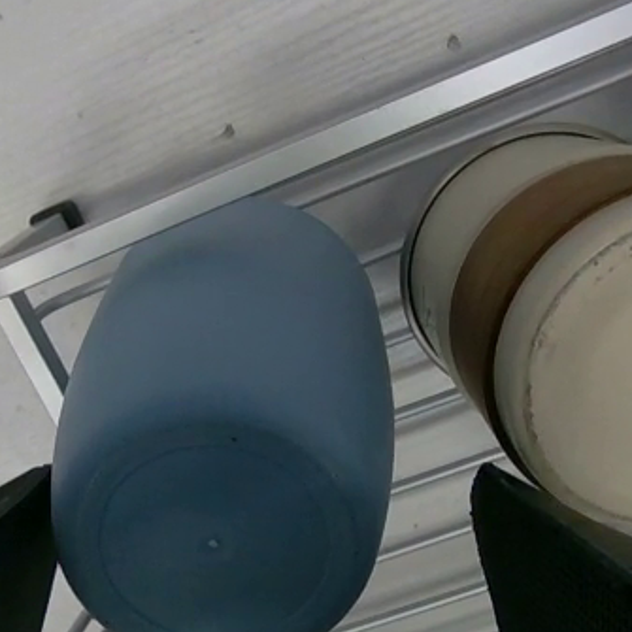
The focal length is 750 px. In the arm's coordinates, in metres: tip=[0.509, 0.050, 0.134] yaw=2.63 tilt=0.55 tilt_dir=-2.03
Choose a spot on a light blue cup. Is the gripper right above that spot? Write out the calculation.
Light blue cup: at (223, 455)
Going straight down, the gripper lands at: (262, 457)
Error right in the picture ≈ -0.004 m
Error up in the picture ≈ 0.016 m
Picture right, in the arm's axes = (cos(yaw), sin(yaw)) = (cos(2.63), sin(2.63)) = (-0.872, 0.490)
Picture up, in the arm's axes = (-sin(yaw), cos(yaw)) = (-0.490, -0.872)
Move = error right · picture right + error up · picture up = -0.004 · (-0.872, 0.490) + 0.016 · (-0.490, -0.872) = (-0.004, -0.016) m
Target = tip + move = (0.509, 0.050) + (-0.004, -0.016) = (0.505, 0.034) m
Length of the move = √((-0.004)² + (-0.016)²) = 0.016 m
Lined up (within 0.02 m)? 0.016 < 0.02, so yes
